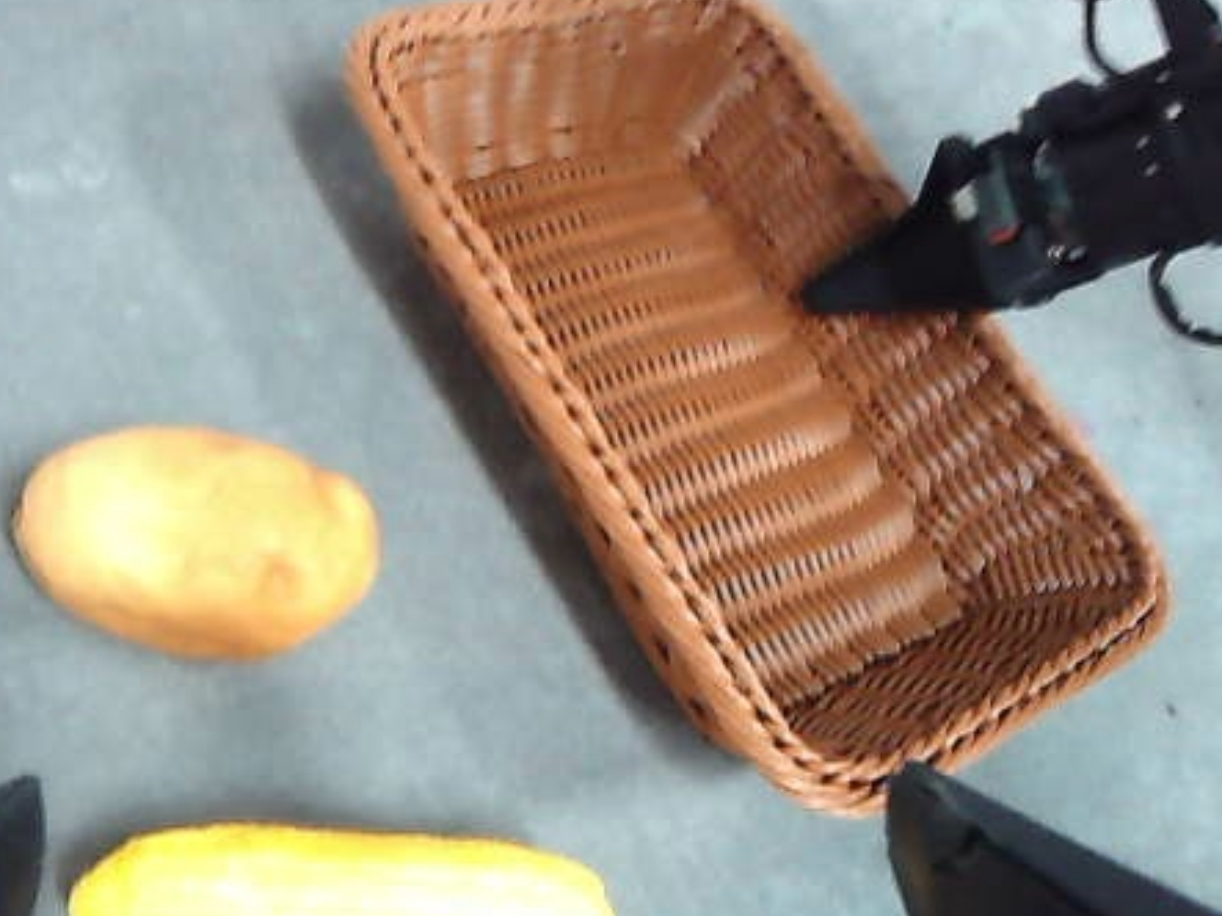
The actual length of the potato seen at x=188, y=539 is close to 9 centimetres.
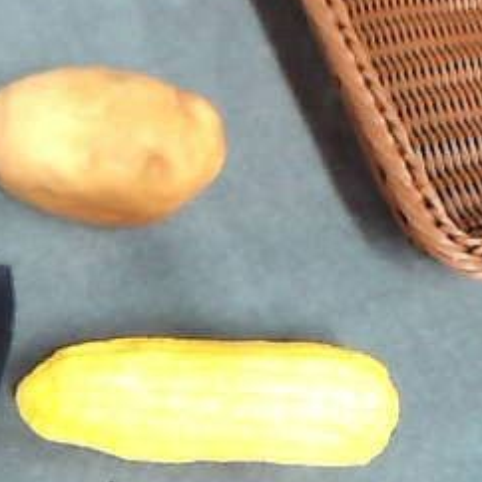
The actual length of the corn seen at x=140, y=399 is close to 13 centimetres.
